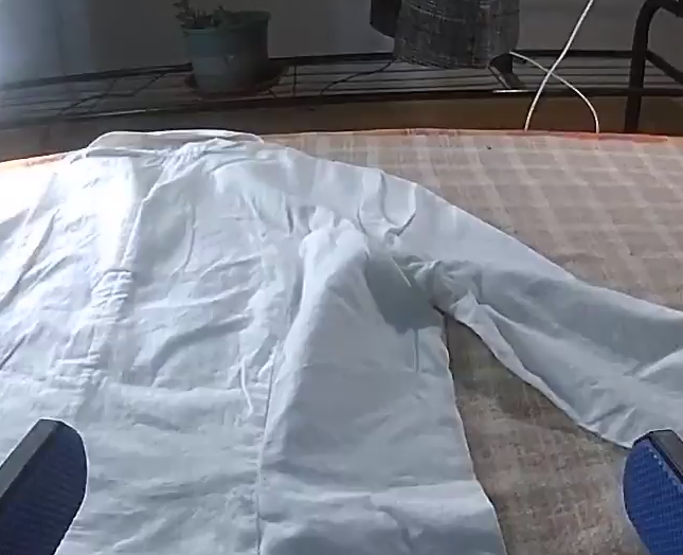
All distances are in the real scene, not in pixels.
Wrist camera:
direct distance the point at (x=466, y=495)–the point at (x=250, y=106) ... 84.7 cm.
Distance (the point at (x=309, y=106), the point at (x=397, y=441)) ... 78.0 cm.
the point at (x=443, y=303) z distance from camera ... 40.0 cm.
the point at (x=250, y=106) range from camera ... 102.1 cm.
